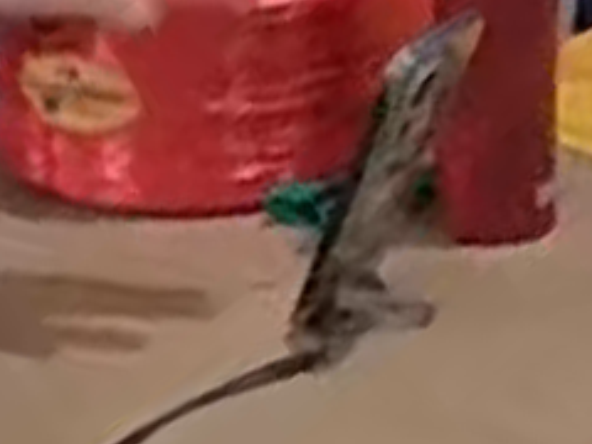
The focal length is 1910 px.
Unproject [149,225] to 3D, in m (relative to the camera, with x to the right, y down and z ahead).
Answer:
(-0.076, 0.002, 1.007)

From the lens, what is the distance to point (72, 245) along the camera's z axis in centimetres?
99.9

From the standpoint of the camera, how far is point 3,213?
3.332ft

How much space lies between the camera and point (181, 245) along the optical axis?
98.9 cm

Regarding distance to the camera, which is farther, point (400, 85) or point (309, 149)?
point (309, 149)

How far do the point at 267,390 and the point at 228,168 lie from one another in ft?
0.660

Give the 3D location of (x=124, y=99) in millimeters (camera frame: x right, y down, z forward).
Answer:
(-85, -61, 959)

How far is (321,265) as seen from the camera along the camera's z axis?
874 mm

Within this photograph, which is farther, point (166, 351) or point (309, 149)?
point (309, 149)

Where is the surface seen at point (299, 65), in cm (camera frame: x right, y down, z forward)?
(0.2, -8.4, 103.5)

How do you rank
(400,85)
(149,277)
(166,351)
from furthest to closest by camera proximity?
1. (149,277)
2. (166,351)
3. (400,85)

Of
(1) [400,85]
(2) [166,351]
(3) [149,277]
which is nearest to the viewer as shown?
(1) [400,85]

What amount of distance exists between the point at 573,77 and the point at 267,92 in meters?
0.221

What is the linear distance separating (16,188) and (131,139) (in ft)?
0.225

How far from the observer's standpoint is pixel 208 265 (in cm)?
97.0

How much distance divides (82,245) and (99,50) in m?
0.108

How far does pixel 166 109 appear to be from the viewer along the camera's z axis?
3.289 ft

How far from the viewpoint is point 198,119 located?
101.4 centimetres

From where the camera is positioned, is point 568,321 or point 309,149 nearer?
point 568,321

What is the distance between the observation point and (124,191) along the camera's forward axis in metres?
1.016

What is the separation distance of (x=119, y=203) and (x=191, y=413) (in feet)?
0.699

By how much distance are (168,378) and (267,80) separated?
0.722 ft

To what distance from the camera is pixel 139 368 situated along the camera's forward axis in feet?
2.859
